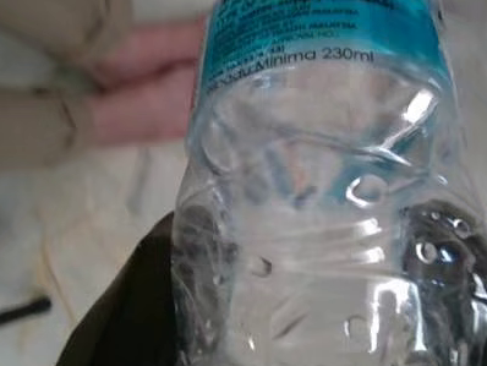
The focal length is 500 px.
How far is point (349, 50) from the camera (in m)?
0.075
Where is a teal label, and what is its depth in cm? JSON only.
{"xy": [338, 9], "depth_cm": 7.8}
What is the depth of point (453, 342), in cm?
6.7
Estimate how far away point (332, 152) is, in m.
0.073
